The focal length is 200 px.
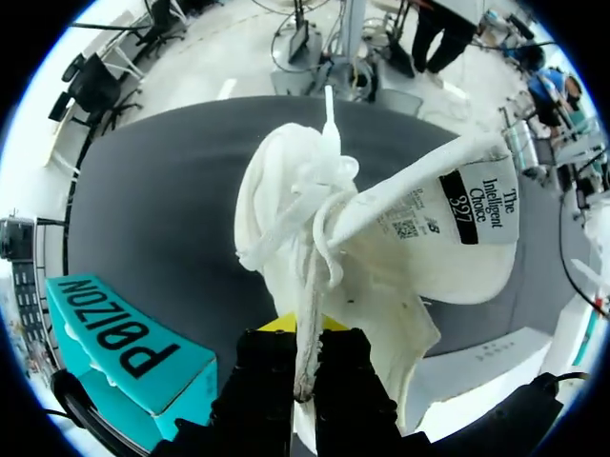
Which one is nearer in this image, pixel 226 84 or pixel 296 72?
pixel 296 72

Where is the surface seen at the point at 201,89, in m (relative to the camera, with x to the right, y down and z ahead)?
(-0.836, -1.160, 1.129)

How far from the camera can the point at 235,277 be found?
0.812ft

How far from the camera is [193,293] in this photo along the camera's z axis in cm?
24.9

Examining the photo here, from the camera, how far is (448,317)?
0.23 metres

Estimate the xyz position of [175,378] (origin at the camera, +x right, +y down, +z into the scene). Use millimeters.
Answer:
(-156, 172, 155)

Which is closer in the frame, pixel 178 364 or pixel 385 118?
pixel 178 364

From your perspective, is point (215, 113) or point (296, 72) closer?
point (215, 113)

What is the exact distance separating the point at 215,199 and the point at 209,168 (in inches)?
2.07

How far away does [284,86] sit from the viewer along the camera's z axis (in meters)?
0.81

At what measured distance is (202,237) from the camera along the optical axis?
253 mm

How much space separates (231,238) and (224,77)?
1.61m

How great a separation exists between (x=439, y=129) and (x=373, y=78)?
0.85m

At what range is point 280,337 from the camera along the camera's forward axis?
0.09m

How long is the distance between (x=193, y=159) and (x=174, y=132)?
9.1cm

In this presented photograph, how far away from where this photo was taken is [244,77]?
1.10 m

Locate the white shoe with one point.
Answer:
[382,277]

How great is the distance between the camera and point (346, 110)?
0.26 meters
